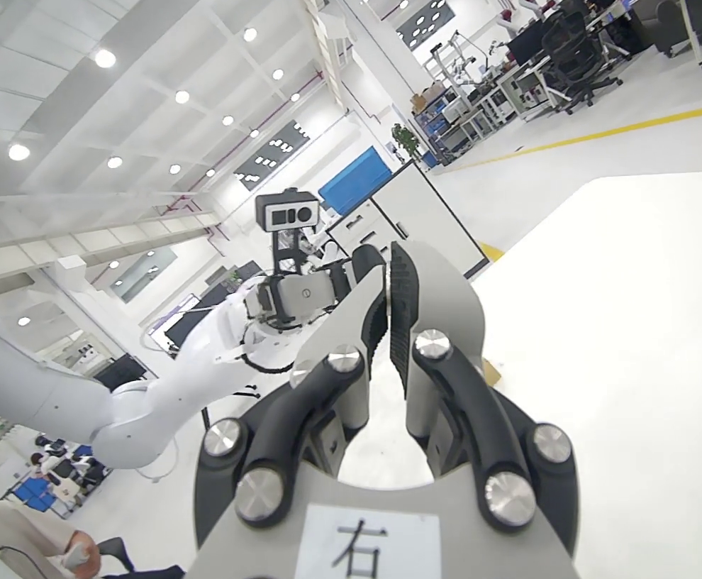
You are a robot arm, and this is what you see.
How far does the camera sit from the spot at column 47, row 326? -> Roughly 5162 mm
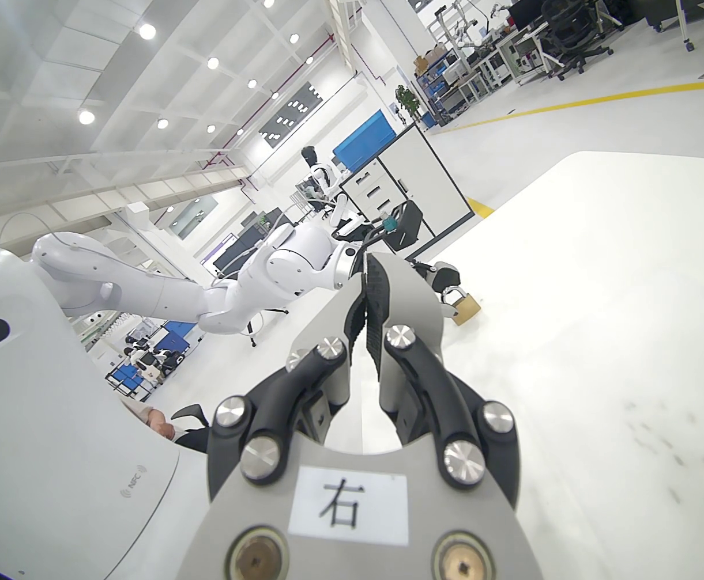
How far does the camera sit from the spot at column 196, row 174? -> Roughly 5818 mm
